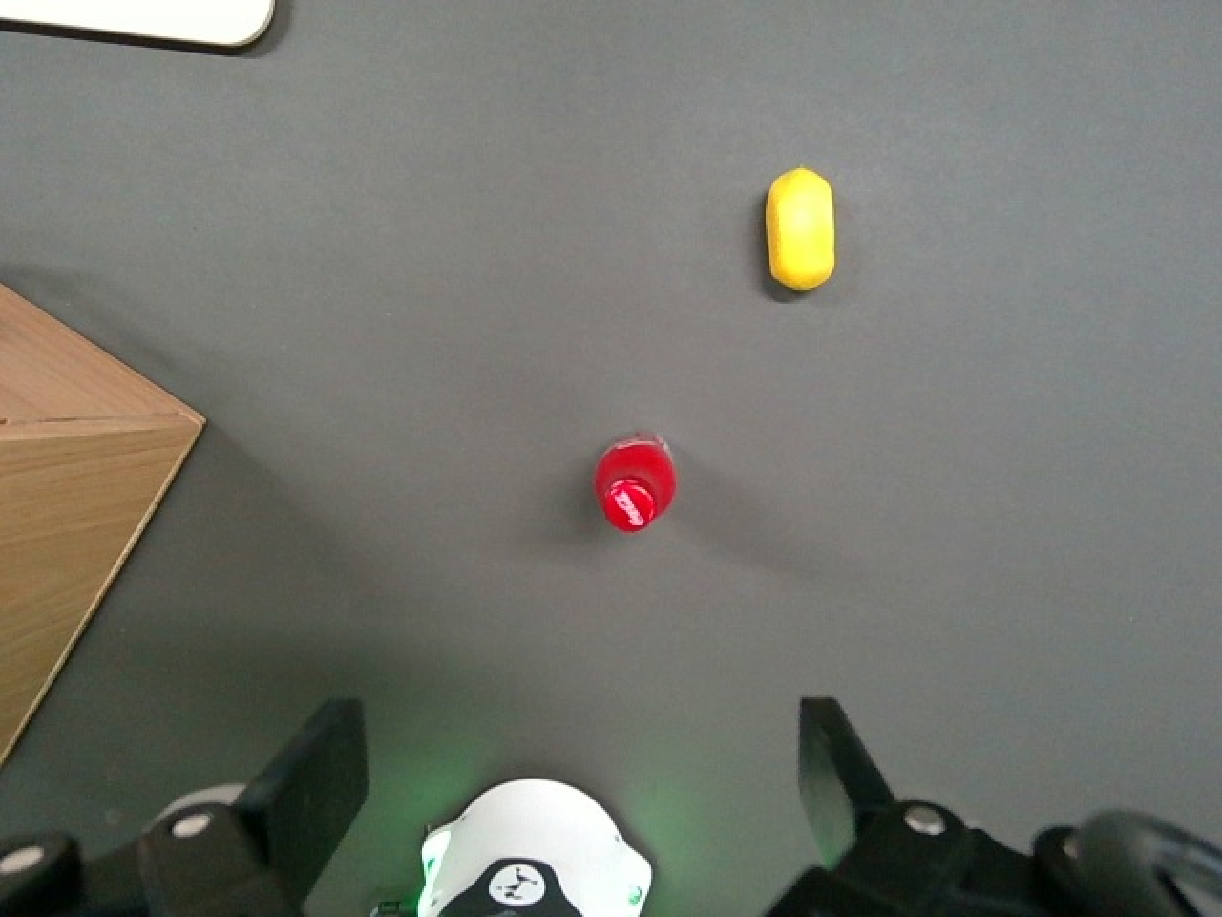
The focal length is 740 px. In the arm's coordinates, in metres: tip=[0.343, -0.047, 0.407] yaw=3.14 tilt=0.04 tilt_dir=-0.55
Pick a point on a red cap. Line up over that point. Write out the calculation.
Red cap: pixel (631, 488)
Going straight down, the gripper lands at: (619, 512)
Error right in the image: about 0.006 m
Error up in the image: about 0.012 m
Image right, in the arm's axes = (cos(yaw), sin(yaw)) = (cos(3.14), sin(3.14)) = (-1.000, 0.002)
Image up, in the arm's axes = (-sin(yaw), cos(yaw)) = (-0.002, -1.000)
Move = error right * image right + error up * image up = 0.006 * (-1.000, 0.002) + 0.012 * (-0.002, -1.000) = (-0.006, -0.012) m
Goal = tip + move = (0.343, -0.047) + (-0.006, -0.012) = (0.337, -0.059) m
Distance to move = sqrt((-0.006)^2 + (-0.012)^2) = 0.013 m
Lined up before the move (within 0.02 m)? 0.013 < 0.02, so yes
